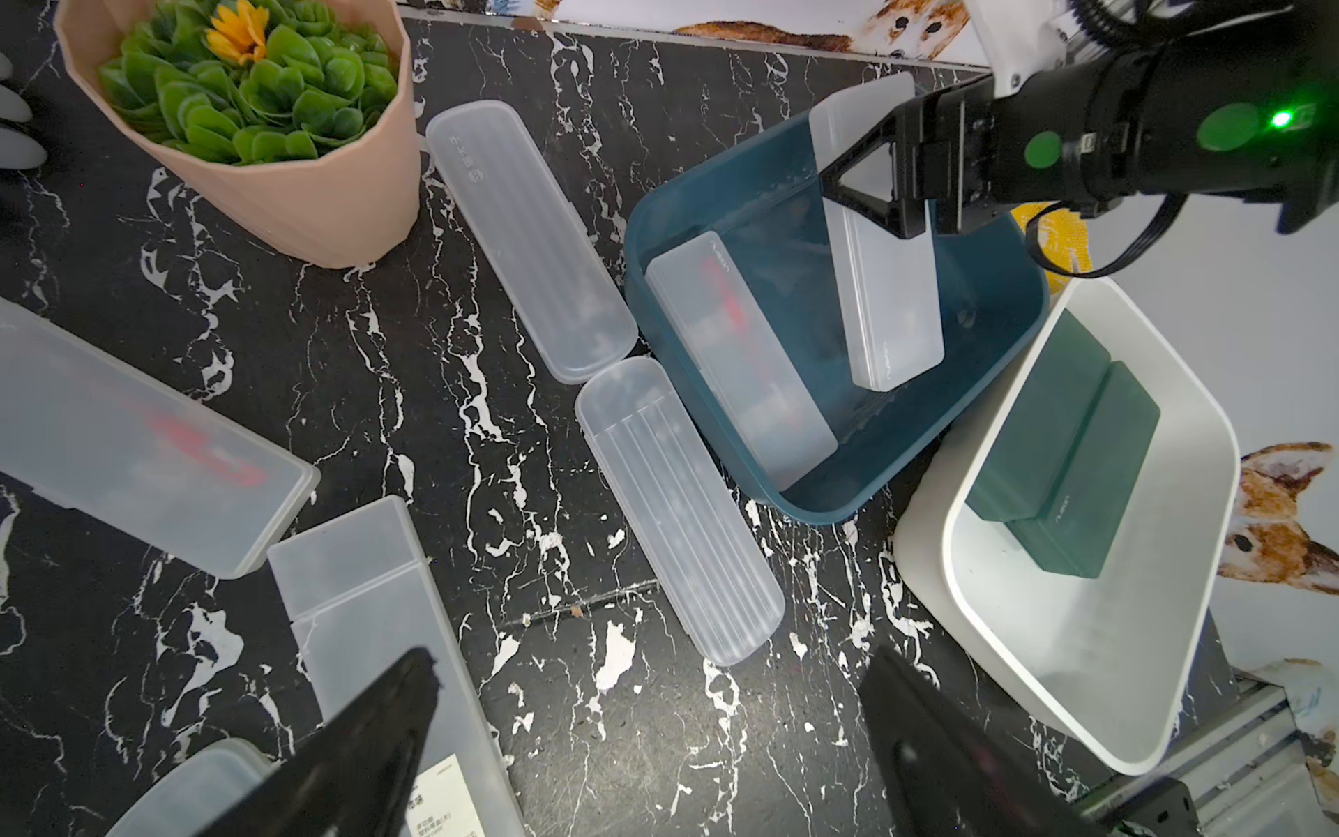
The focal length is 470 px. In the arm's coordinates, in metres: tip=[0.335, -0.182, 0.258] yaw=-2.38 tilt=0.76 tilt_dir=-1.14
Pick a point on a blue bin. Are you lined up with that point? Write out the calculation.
Blue bin: at (750, 196)
Where the gripper would land, going straight down: (547, 574)
Gap right in the image ≈ 0.152 m
Gap up in the image ≈ 0.289 m
Image right, in the arm's axes = (cos(yaw), sin(yaw)) = (cos(-2.38), sin(-2.38)) = (-0.724, -0.690)
Image up, in the arm's axes = (-sin(yaw), cos(yaw)) = (0.690, -0.724)
Move = gap right × image right + gap up × image up = 0.152 × (-0.724, -0.690) + 0.289 × (0.690, -0.724) = (0.089, -0.314) m
Target = tip + move = (0.335, -0.182) + (0.089, -0.314) = (0.424, -0.496) m
Length of the move = √(0.089² + (-0.314)²) = 0.326 m
Lined up (within 0.02 m)? 0.326 ≥ 0.02, so no
